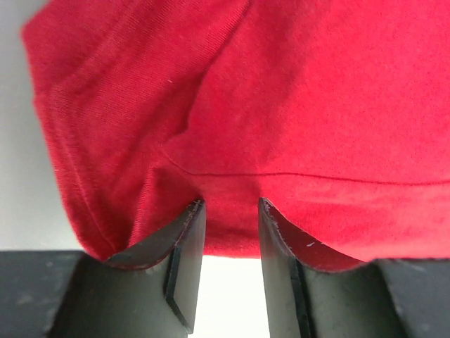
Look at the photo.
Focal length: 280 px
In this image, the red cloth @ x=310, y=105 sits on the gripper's right.
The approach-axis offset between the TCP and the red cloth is 0.8 inches.
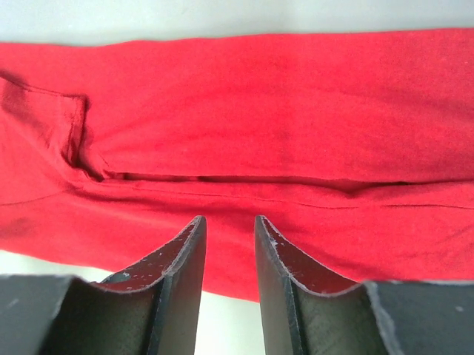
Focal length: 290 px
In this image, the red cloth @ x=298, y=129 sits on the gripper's right.
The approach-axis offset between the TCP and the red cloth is 4.1 inches.
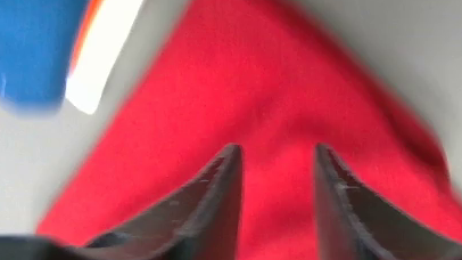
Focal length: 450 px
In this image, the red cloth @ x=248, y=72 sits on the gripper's left.
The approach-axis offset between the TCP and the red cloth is 1.8 inches.
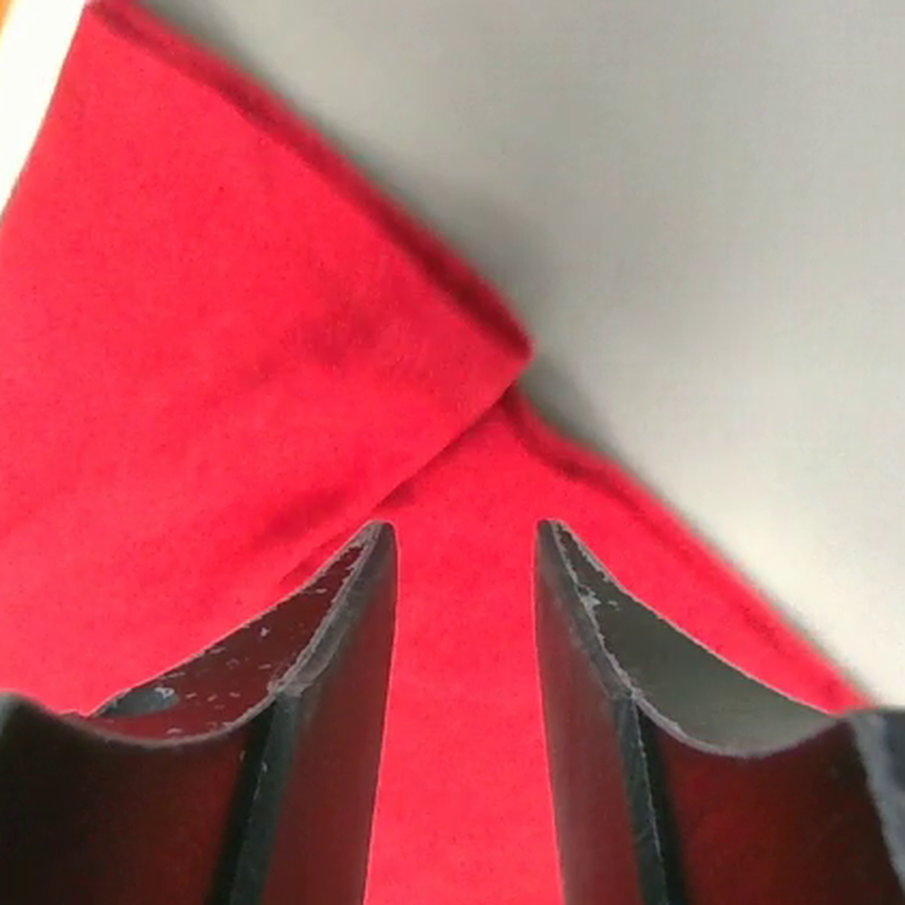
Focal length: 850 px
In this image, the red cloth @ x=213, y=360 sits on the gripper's left.
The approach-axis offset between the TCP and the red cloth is 2.3 inches.
